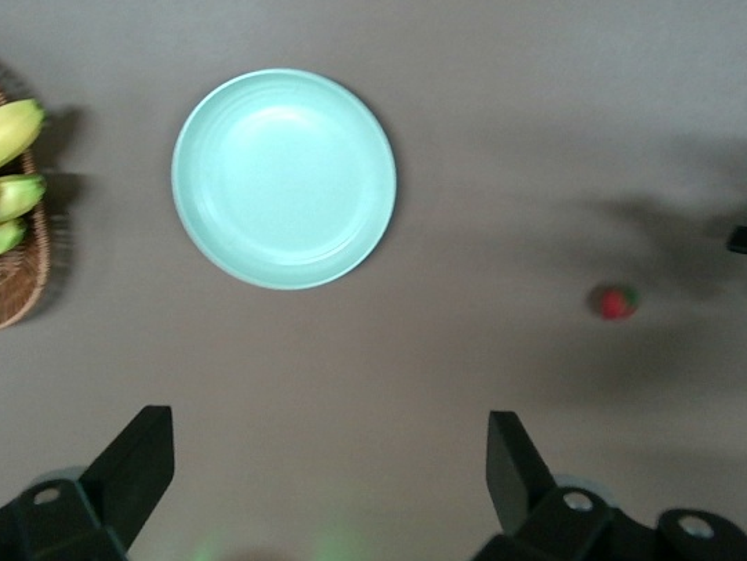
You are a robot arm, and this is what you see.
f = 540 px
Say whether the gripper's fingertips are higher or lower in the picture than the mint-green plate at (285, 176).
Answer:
lower
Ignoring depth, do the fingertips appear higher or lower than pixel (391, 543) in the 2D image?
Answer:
higher
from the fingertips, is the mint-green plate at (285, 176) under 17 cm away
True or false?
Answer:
false
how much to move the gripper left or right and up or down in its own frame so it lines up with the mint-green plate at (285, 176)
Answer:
left 6.4 cm and up 9.0 cm
